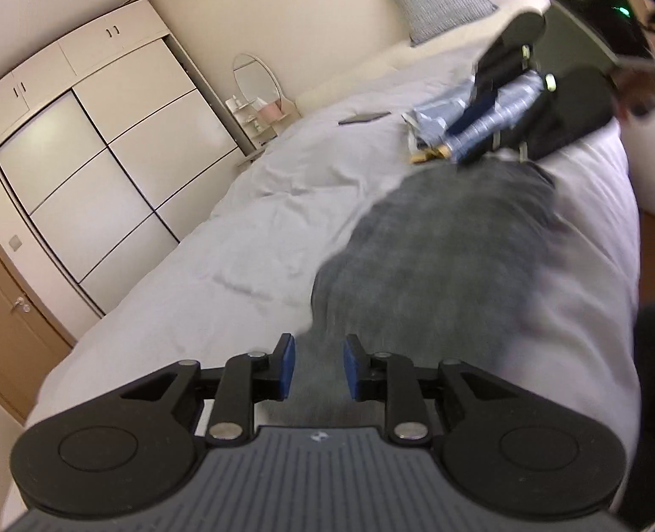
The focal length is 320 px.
- I'd like the distance from the camera to point (227, 203). Measure in metres. Leave out the unit.
= 1.26
- The white wardrobe @ (114, 164) or point (229, 104), which one's closer?
= white wardrobe @ (114, 164)
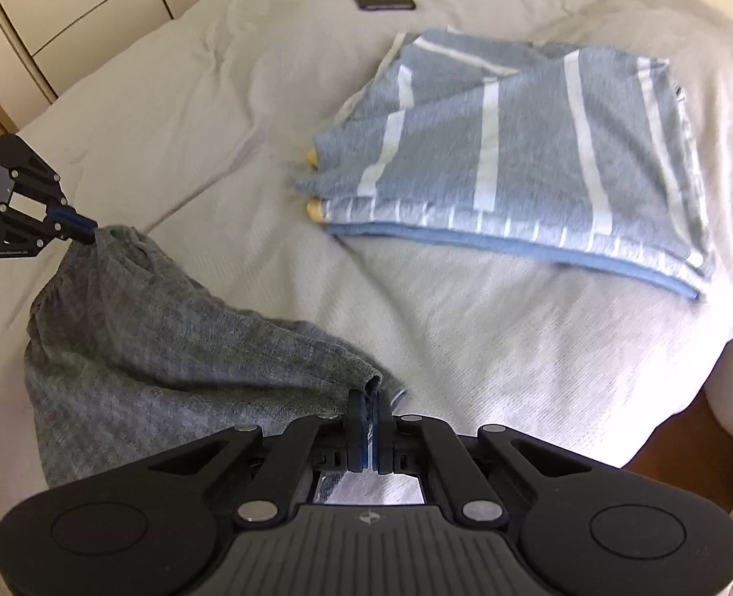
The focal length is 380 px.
- I'd like the distance from the camera to point (530, 296). Measure in metres. Leave out the unit.
= 0.22
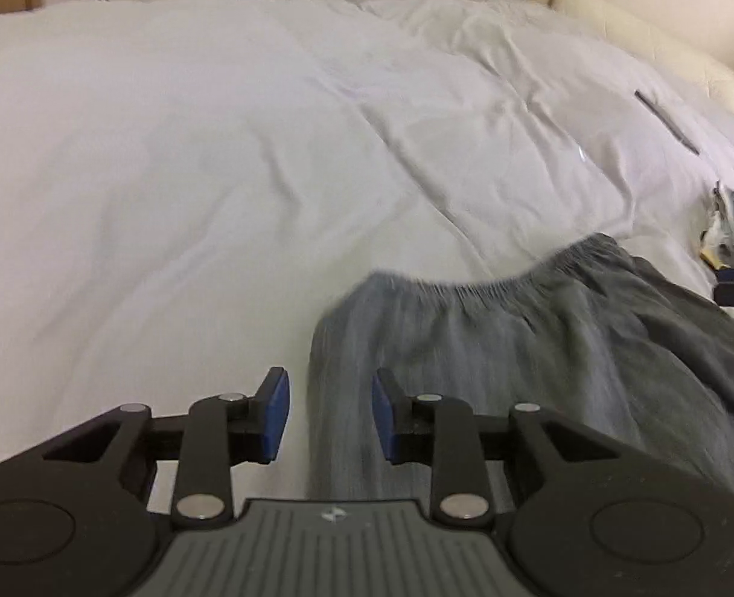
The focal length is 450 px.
- I'd like the distance from the camera to the grey shorts @ (554, 367). Measure in metres. Leave out the unit.
= 0.25
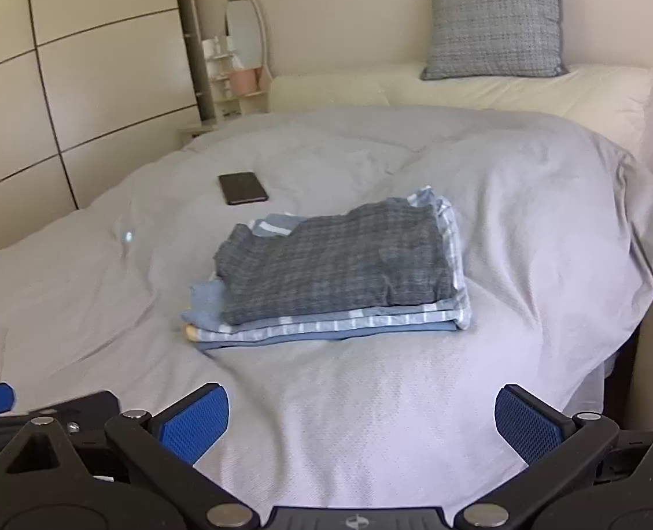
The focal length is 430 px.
- I'd like the distance from the camera to the grey cushion @ (496, 13). Measure in metres. Leave out the unit.
= 0.90
